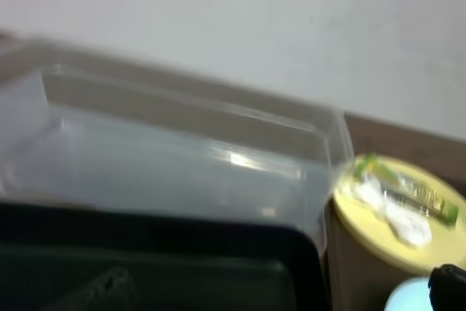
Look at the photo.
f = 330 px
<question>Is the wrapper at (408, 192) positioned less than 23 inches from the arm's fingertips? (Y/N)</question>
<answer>Y</answer>
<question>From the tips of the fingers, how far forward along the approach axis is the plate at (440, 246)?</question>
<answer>roughly 8.3 inches</answer>
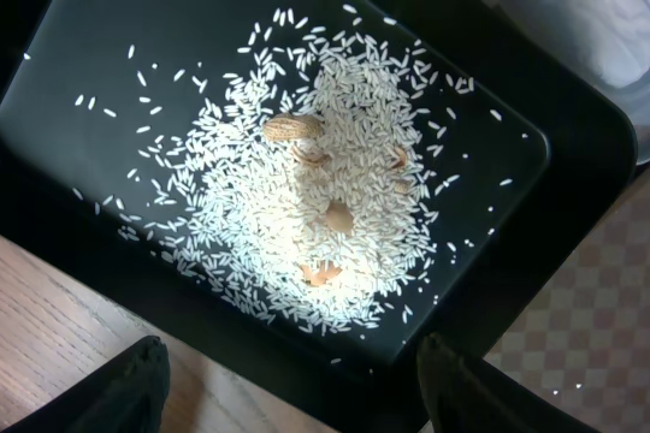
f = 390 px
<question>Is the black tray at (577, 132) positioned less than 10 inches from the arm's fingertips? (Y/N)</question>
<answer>Y</answer>
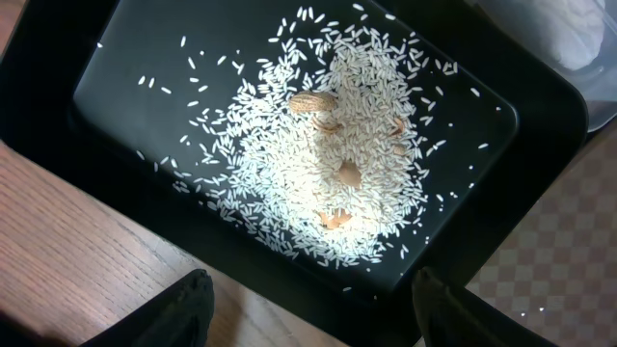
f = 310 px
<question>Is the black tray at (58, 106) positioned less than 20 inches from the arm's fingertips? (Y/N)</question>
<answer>Y</answer>
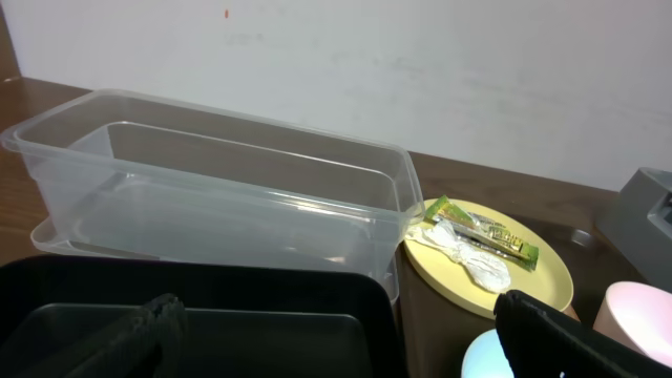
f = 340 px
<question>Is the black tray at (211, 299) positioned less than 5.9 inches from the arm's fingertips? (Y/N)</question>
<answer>N</answer>
